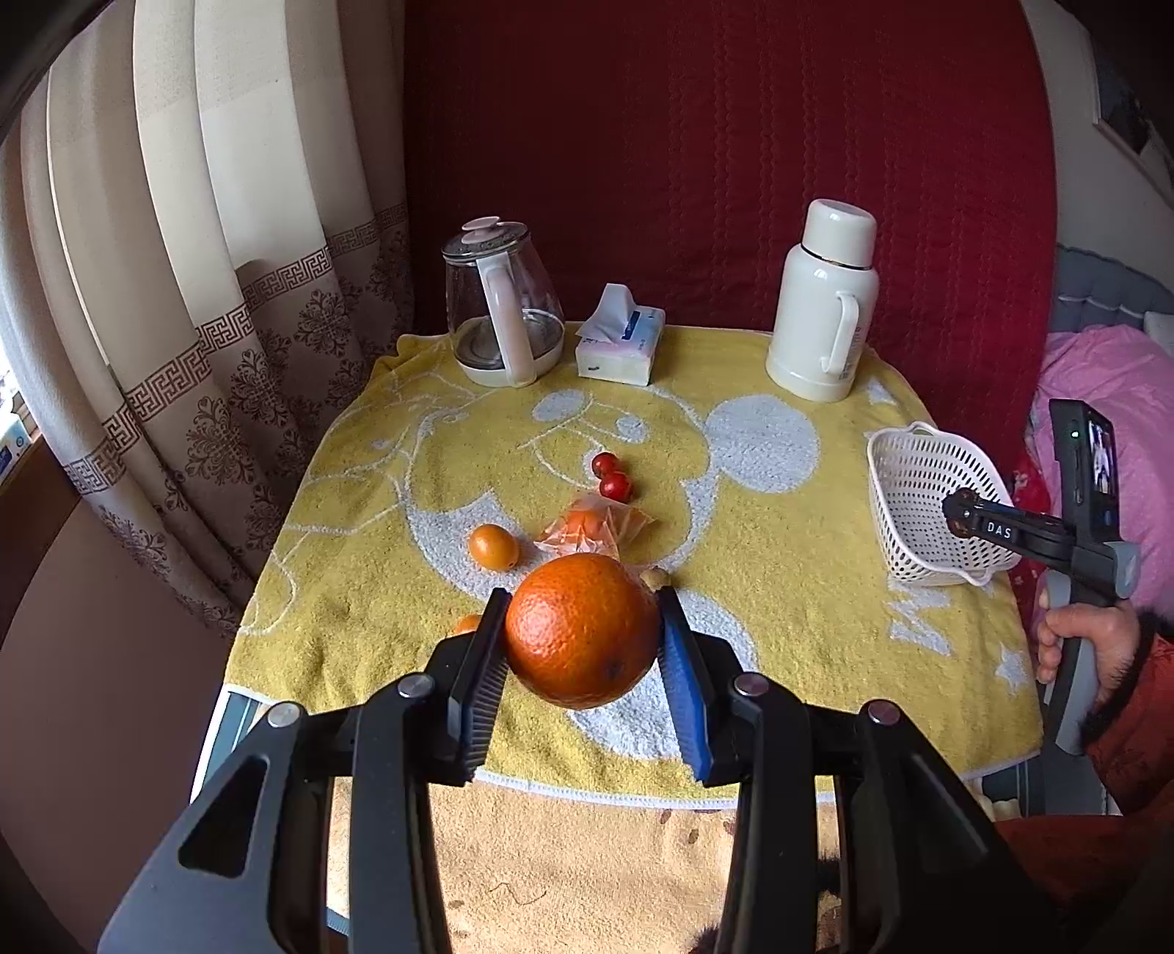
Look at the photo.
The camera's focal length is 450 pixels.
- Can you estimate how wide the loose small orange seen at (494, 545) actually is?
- 46 mm
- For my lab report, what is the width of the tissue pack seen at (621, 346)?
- 96 mm
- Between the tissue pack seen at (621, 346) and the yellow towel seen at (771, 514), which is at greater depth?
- The tissue pack
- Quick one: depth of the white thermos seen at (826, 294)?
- 419 mm
